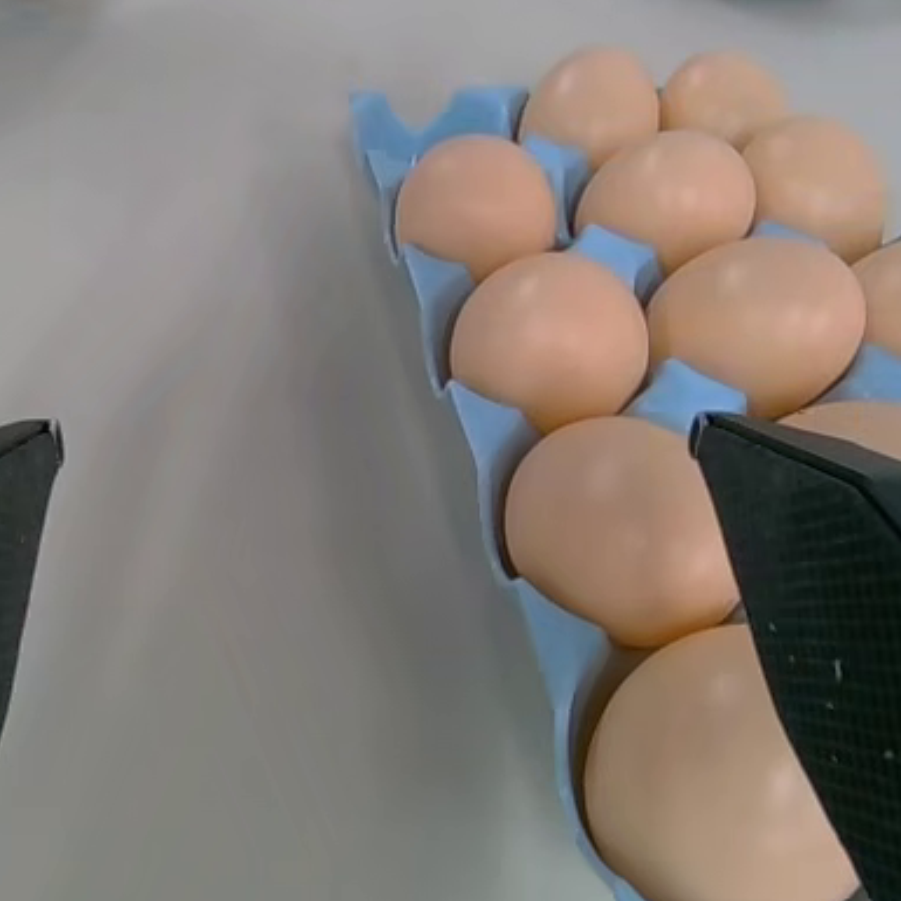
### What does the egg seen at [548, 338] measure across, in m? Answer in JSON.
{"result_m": 0.038}

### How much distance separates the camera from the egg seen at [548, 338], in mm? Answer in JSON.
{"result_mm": 182}

